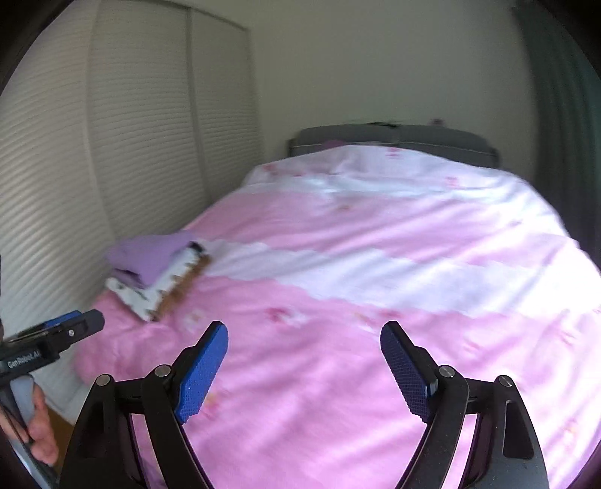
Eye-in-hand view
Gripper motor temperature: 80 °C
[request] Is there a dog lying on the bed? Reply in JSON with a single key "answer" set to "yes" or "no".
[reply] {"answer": "no"}
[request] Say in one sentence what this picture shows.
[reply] A bed with a pink and white floral cover stands in a bedroom, seen from behind a pair of black gripper jaws with blue pads.
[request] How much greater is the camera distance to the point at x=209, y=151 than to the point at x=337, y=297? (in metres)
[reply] 1.129 m
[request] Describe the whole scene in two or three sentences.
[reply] A bedroom holds a bed covered in pink and white bedding, with a grey headboard against a pale wall and some folded fabric items at the left side of the bed. White ridged sliding doors stand on the left and a dark curtain hangs on the right. In the foreground are two black gripper jaws with blue pads, and part of a hand and another black device show at the left edge.
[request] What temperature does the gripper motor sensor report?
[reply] The gripper motor sensor reports 80 °C.
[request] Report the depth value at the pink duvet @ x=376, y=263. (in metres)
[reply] 0.467 m
